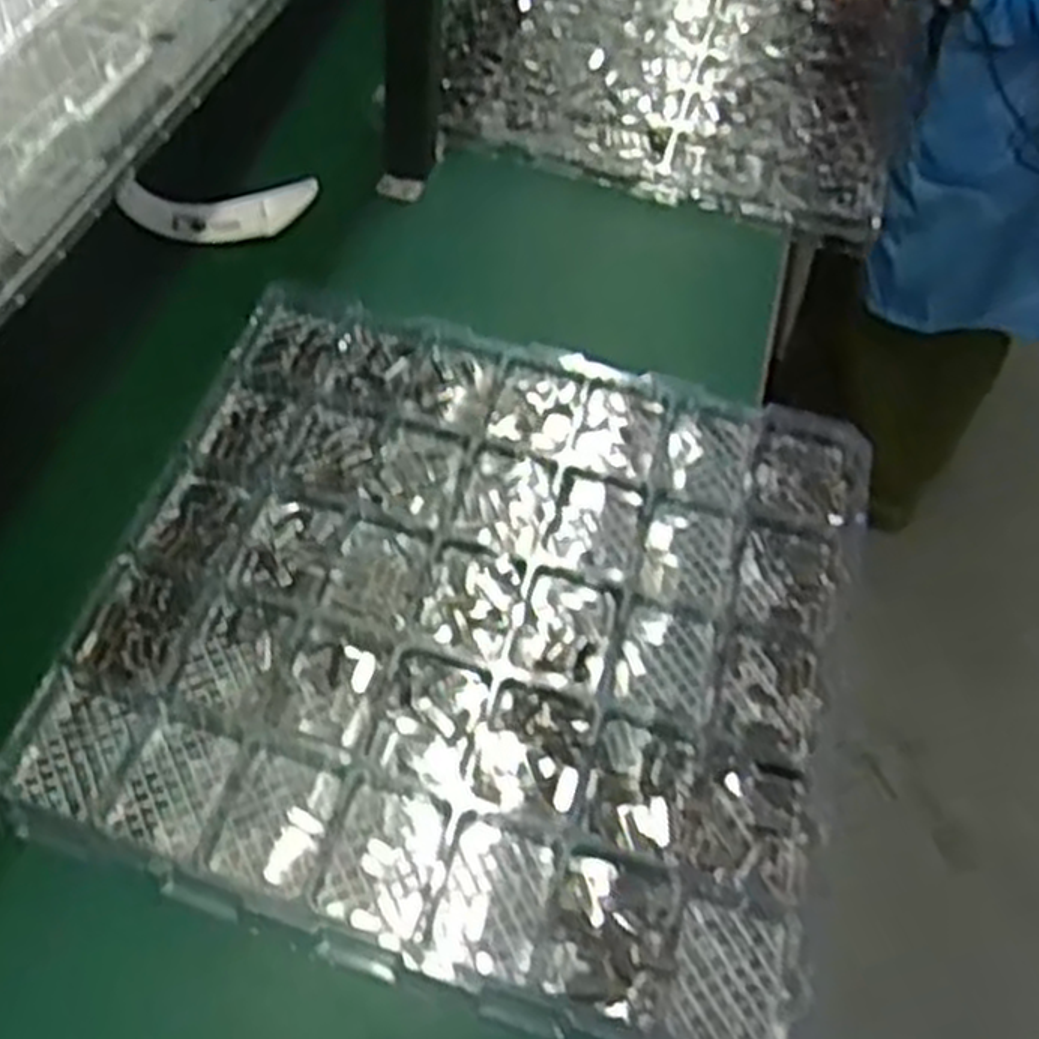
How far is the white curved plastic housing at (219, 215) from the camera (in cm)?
108.5
